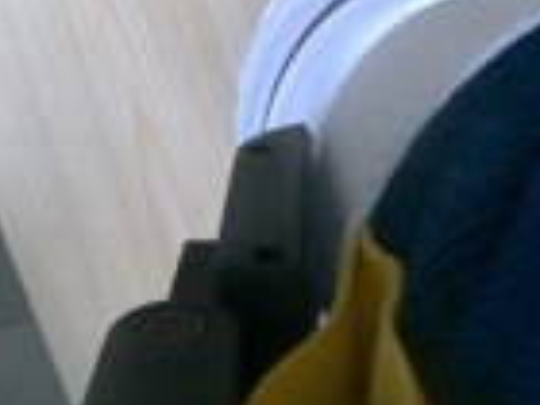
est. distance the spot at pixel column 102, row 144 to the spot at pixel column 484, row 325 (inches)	11
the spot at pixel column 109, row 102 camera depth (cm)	33
